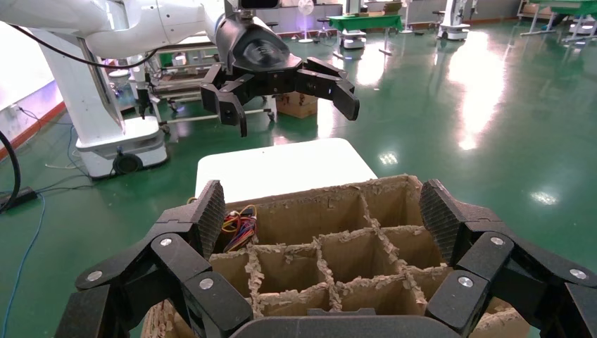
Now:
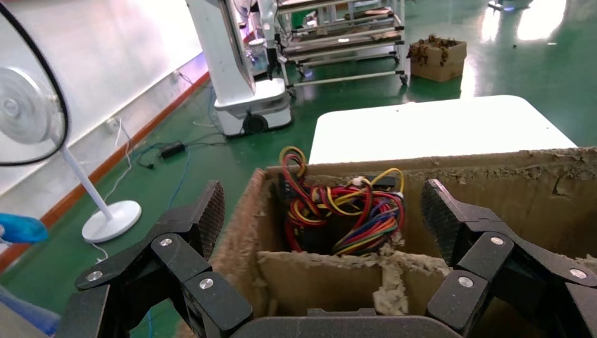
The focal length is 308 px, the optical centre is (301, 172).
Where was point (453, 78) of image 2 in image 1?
[311, 115]
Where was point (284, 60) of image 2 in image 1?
[156, 100]
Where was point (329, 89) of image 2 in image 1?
[204, 124]
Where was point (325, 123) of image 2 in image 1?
[207, 163]
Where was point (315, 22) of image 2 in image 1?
[183, 58]
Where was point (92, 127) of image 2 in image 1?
out of view
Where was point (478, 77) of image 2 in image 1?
[329, 114]
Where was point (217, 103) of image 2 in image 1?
[79, 144]
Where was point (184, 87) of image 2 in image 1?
[27, 123]
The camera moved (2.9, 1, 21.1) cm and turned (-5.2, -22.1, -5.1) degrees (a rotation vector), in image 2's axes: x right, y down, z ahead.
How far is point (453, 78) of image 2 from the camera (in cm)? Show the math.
Match in image 1: (311, 115)
Lens distortion: small
Without the rotation = (311, 115) rotated by (5.2, 22.1, 5.1) degrees = (447, 85)
Shift in y = 85 − 78 = 7 px, too small to triangulate
Depth by eye ≈ 275.5 cm
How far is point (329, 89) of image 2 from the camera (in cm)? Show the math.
Match in image 1: (204, 124)
Lens distortion: small
Without the rotation = (204, 124) rotated by (5.2, 22.1, 5.1) degrees = (331, 94)
Shift in y = 94 − 89 = 5 px, too small to triangulate
Depth by eye ≈ 309.2 cm
